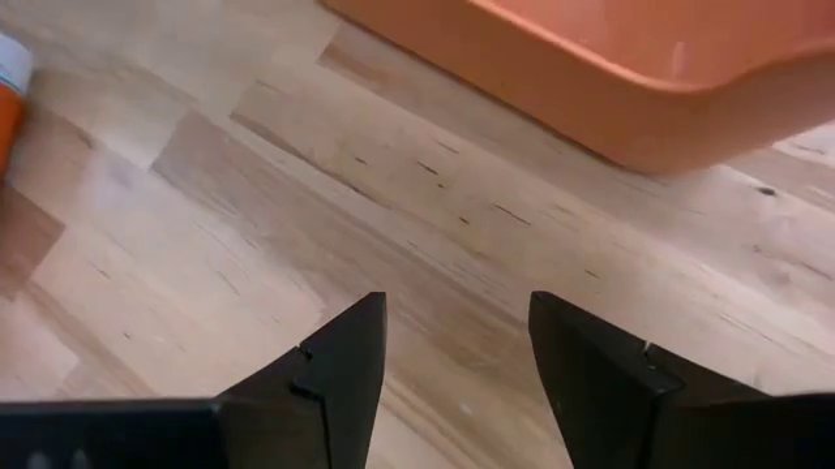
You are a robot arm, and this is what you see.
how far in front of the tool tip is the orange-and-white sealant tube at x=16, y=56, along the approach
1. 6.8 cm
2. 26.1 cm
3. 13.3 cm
3.

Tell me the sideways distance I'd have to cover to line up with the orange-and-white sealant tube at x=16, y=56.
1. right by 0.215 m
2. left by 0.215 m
2.

